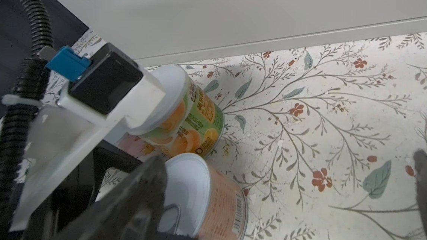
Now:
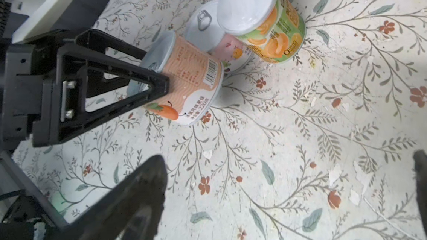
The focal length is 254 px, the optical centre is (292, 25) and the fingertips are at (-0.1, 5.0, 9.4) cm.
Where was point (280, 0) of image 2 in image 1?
[190, 95]
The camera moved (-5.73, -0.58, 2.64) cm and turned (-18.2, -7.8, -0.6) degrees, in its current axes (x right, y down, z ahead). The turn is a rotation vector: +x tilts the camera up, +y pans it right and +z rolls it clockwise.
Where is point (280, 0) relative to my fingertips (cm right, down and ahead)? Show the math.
Same point in image 1: (190, 95)
Lens distortion: small
With the camera's turn undone = (190, 95) rotated by (18.2, 7.8, 0.6) degrees = (231, 11)
Disparity in x = 231 − 280 = -49 px
Pixels from centre = 231 − 292 = -61 px
Depth = (focal length × move right − pixels from centre × move ahead) ÷ disparity = (254 × (-5.73) − (-61) × 2.64) ÷ (-49) = (-1455.42 − (-161.04)) ÷ (-49) = -1294.38 ÷ (-49) = 26.4 cm
Right of the camera ≈ -1.3 cm
Down from the camera ≈ -2.4 cm
Offset = (right, down, depth) − fingertips = (-1.3, -2.4, 26.4) − (-0.1, 5.0, 9.4) = (-1.2, -7.4, 17.0) cm
Between the fingers? no
